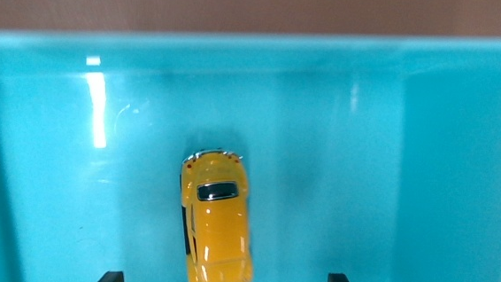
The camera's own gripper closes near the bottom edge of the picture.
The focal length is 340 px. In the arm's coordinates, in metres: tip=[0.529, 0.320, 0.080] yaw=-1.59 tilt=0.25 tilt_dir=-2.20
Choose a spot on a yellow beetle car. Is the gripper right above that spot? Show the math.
Yellow beetle car: pixel (216, 232)
Where the gripper would land: (215, 233)
Gap right in the picture ≈ 0.001 m
Gap up in the picture ≈ 0.000 m
Picture right, in the arm's axes = (cos(yaw), sin(yaw)) = (cos(-1.59), sin(-1.59)) = (-0.019, -1.000)
Picture up, in the arm's axes = (-sin(yaw), cos(yaw)) = (1.000, -0.019)
Move = gap right × picture right + gap up × picture up = 0.001 × (-0.019, -1.000) + 0.000 × (1.000, -0.019) = (0.000, -0.001) m
Target = tip + move = (0.529, 0.320) + (0.000, -0.001) = (0.529, 0.319) m
Distance to move = √(0.000² + (-0.001)²) = 0.001 m
Lined up (within 0.02 m)? 0.001 < 0.02, so yes
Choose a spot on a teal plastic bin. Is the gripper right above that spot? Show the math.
Teal plastic bin: pixel (441, 155)
Where the gripper would land: (215, 233)
Gap right in the picture ≈ 0.162 m
Gap up in the picture ≈ 0.037 m
Picture right, in the arm's axes = (cos(yaw), sin(yaw)) = (cos(-1.59), sin(-1.59)) = (-0.019, -1.000)
Picture up, in the arm's axes = (-sin(yaw), cos(yaw)) = (1.000, -0.019)
Move = gap right × picture right + gap up × picture up = 0.162 × (-0.019, -1.000) + 0.037 × (1.000, -0.019) = (0.034, -0.163) m
Target = tip + move = (0.529, 0.320) + (0.034, -0.163) = (0.563, 0.157) m
Distance to move = √(0.034² + (-0.163)²) = 0.167 m
Lined up (within 0.02 m)? 0.167 ≥ 0.02, so no
